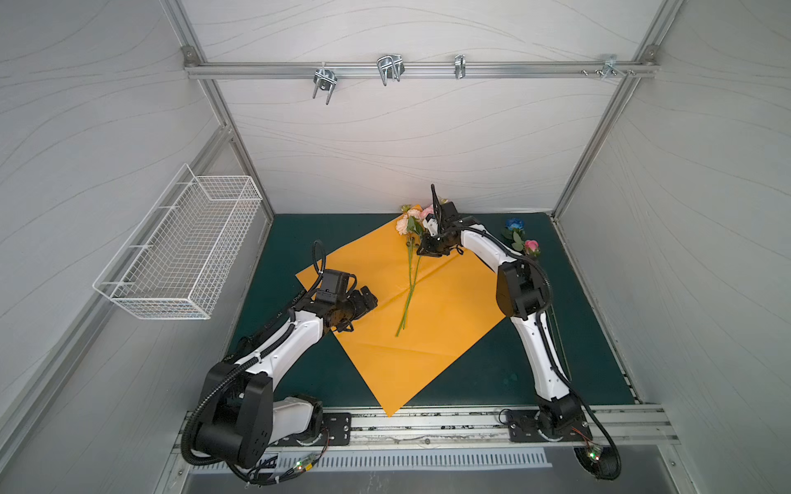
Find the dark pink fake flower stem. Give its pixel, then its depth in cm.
(532, 247), 108.7 cm
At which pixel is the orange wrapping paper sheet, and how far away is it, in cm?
(428, 308), 103.3 cm
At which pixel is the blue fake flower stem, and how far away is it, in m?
(514, 231), 1.147 m
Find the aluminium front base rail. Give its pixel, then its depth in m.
(429, 429), 0.765 m
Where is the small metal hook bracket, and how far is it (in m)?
(460, 70), 0.798 m
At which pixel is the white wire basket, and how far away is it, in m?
(176, 262), 0.696 m
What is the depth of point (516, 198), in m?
1.22
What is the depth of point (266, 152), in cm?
104.0
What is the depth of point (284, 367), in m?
0.49
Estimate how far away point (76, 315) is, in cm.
52.0
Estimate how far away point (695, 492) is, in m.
0.69
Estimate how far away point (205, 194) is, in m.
0.81
